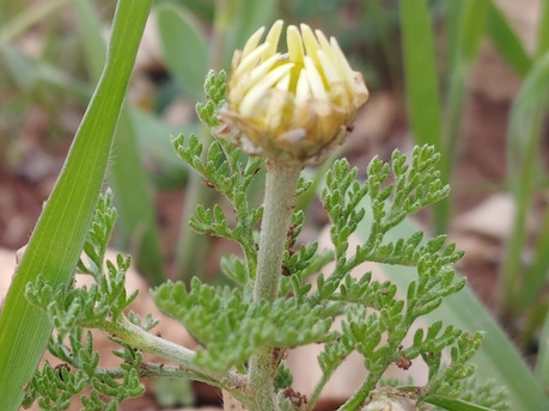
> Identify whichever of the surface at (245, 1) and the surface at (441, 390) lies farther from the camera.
the surface at (245, 1)
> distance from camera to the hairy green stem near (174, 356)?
8.4 cm
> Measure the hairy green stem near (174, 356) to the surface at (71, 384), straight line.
0.8 cm
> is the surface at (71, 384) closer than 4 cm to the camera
no
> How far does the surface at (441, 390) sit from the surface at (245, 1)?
9.0 cm
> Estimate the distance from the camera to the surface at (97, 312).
8.1 cm
